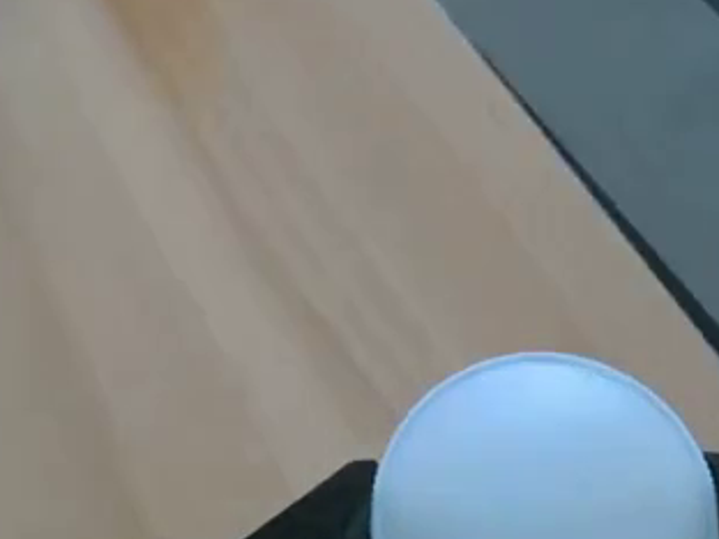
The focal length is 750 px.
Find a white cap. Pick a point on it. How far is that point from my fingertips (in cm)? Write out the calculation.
Where the fingertips would meet: pixel (522, 494), depth ≈ 10.9 cm
White cap: pixel (545, 496), depth ≈ 9.4 cm
Ahead = object depth − fingertip depth = 9.4 − 10.9 = -1.5 cm
Right of the fingertips ≈ 0.1 cm
Down from the fingertips ≈ -0.2 cm
Distance = √(ahead² + right² + down²) = √((-1.5)² + 0.1² + (-0.2)²) = 1.5 cm
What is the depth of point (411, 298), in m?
0.208
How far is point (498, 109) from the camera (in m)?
0.243
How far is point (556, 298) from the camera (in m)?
0.213
